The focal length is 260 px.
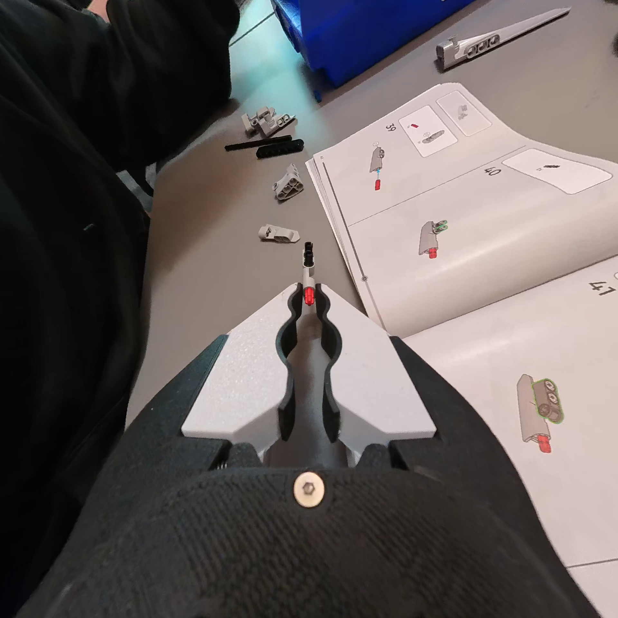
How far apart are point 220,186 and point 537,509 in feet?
1.11

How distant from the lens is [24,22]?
240 millimetres

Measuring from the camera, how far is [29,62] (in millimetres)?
228

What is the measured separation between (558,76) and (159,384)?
359mm

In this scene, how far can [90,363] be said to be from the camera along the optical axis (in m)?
0.21

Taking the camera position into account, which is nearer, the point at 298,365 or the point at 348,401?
the point at 348,401

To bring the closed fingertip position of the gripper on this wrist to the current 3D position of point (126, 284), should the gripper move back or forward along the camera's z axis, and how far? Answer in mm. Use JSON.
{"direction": "forward", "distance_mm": 90}

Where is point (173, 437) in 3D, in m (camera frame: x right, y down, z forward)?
(-0.033, 0.031, 0.062)

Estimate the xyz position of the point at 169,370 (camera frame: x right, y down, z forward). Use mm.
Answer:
(-112, 49, 207)

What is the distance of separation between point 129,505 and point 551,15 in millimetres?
364

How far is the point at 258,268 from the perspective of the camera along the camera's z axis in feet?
0.70

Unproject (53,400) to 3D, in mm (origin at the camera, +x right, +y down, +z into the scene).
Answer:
(-183, 66, 186)

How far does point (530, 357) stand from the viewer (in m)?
0.12

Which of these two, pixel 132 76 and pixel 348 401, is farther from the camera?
pixel 132 76

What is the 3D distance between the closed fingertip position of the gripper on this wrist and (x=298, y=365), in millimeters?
52

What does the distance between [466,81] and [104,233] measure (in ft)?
1.08

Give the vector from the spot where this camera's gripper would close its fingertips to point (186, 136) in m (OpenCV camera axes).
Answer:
(-0.174, -0.230, 0.214)

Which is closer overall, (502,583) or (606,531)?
(502,583)

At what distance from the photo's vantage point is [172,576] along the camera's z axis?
40 millimetres

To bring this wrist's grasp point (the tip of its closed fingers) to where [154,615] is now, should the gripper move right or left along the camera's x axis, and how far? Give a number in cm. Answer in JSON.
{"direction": "left", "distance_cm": 2.2}

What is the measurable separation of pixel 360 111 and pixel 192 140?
25.1 centimetres

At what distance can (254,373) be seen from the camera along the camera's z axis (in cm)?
7.9

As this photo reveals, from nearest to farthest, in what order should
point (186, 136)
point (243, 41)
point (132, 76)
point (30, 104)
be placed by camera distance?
1. point (30, 104)
2. point (132, 76)
3. point (186, 136)
4. point (243, 41)

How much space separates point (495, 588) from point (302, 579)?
0.095 feet

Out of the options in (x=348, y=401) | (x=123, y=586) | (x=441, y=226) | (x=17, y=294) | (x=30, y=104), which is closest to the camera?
(x=123, y=586)

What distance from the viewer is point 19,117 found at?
0.18 metres

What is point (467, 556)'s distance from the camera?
0.04 m
